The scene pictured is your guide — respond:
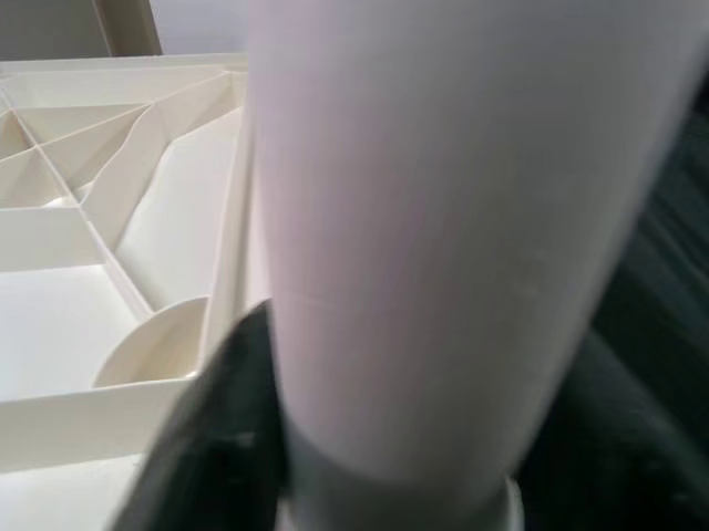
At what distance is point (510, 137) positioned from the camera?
0.149 ft

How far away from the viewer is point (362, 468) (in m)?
0.057

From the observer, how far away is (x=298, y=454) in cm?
6.1

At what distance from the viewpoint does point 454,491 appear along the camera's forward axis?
2.26 inches

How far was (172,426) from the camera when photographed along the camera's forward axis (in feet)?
0.190

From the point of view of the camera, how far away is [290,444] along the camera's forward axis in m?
0.061

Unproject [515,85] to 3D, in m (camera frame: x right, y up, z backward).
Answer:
(0.015, 0.017, -0.043)

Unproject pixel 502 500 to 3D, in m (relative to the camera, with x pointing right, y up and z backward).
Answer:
(0.020, -0.033, -0.061)

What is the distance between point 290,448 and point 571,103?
0.179 feet

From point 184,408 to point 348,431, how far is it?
2.2 cm

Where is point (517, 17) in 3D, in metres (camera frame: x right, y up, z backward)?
(0.014, 0.021, -0.040)

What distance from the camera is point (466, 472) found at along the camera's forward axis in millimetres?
57

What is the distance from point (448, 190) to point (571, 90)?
16 millimetres

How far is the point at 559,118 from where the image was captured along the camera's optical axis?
4.7 cm

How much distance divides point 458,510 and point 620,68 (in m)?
0.060

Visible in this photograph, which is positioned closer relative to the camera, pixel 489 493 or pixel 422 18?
pixel 422 18

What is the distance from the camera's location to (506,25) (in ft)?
0.130
